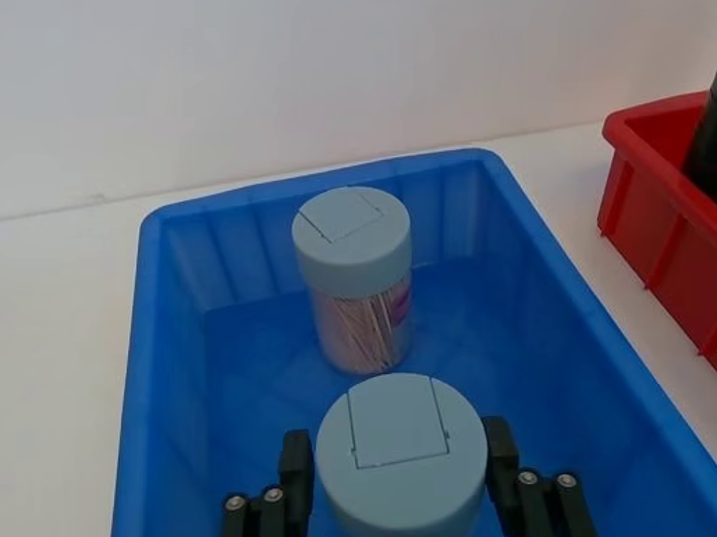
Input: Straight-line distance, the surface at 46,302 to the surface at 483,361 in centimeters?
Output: 24.7 centimetres.
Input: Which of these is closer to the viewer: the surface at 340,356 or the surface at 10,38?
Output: The surface at 340,356.
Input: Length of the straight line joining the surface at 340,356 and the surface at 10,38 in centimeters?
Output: 25.0 centimetres.
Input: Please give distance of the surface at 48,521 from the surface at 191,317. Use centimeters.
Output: 10.2 centimetres.
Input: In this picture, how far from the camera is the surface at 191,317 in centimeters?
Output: 26.4 centimetres.
